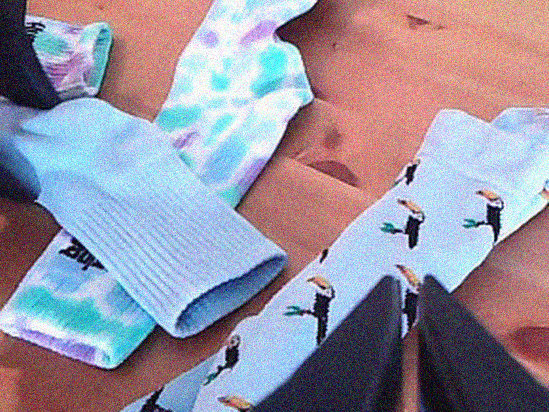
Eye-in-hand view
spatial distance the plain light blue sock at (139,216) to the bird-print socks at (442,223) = 15.4 centimeters
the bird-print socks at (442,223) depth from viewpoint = 40.3 centimeters
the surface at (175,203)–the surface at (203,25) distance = 12.7 centimeters
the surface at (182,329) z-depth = 40.9 centimeters
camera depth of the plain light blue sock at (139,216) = 44.9 centimeters
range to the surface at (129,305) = 42.4 centimeters
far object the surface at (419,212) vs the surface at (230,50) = the surface at (230,50)
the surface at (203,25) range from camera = 52.2 centimeters
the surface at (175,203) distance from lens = 45.6 centimeters
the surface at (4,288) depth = 45.4 centimeters
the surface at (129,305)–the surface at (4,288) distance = 7.2 centimeters
